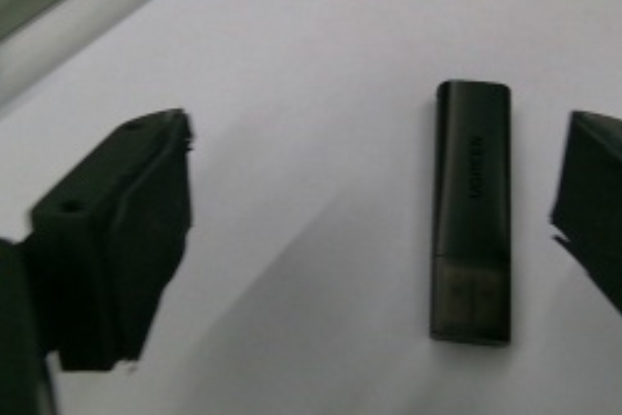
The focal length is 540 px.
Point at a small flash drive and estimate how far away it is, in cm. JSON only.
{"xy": [470, 319], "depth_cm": 10.9}
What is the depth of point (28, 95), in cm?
14.9
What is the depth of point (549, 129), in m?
0.137
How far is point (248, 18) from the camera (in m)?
0.160
